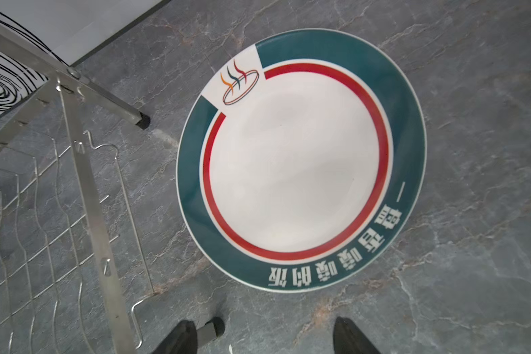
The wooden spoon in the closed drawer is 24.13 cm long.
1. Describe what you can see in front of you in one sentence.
A white plate with a teal rim and a red ring lies on a grey marbled surface beside a metal wire rack, with two dark gripper tips at the bottom edge.
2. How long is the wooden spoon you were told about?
The wooden spoon is 24.13 cm long.
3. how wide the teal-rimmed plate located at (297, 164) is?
19.8 cm
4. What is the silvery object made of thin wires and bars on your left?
A metal wire rack
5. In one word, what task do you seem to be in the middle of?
Tidying
